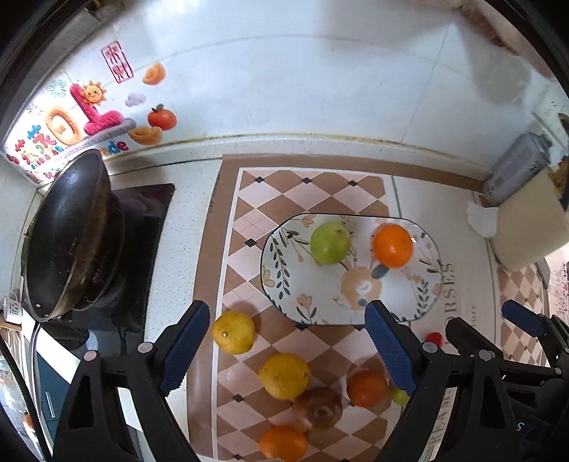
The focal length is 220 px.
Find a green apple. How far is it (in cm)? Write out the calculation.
Pixel: (330, 241)
Edges: (313, 257), (346, 230)
Apparent size = √((346 − 313)² + (257 − 230)²) = 43 px
True size ≈ 5.4 cm
Distance = focal length × true size ÷ apparent size = 220 × 5.4 ÷ 43 = 27.6 cm
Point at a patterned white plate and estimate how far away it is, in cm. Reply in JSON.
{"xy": [309, 292], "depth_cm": 29.6}
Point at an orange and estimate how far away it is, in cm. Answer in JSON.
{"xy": [392, 244], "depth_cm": 26.7}
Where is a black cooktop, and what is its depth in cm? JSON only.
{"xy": [109, 326], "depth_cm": 28.2}
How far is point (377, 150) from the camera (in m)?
0.36
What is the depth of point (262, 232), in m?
0.34
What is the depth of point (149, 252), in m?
0.33
